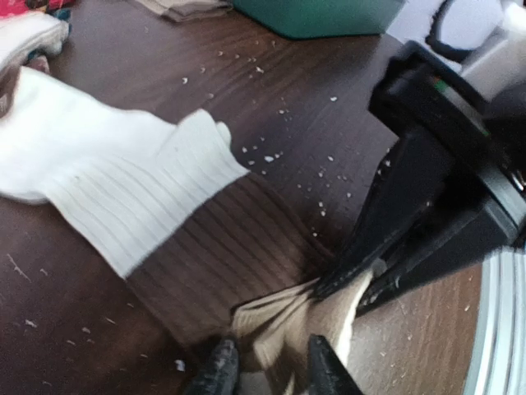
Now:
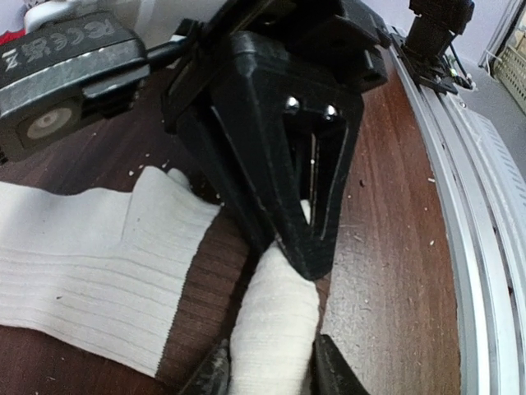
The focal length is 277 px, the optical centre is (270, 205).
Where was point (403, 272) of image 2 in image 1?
[440, 326]
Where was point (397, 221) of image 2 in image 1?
[447, 282]
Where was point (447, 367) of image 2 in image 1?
out of view
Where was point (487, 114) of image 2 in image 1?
out of view
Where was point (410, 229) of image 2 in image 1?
[455, 292]
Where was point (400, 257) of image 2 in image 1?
[442, 313]
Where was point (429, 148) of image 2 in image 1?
hidden
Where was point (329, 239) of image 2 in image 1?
moved
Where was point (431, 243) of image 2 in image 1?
[466, 310]
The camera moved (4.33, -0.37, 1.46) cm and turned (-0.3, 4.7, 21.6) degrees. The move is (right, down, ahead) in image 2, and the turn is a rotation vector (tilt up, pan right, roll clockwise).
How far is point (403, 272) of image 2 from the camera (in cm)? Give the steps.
Match in image 1: (440, 326)
Lens distortion: too large to triangulate
Estimated depth ≈ 13.3 cm
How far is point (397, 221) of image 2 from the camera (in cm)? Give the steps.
Match in image 1: (447, 282)
Lens distortion: too large to triangulate
Estimated depth ≈ 15.3 cm
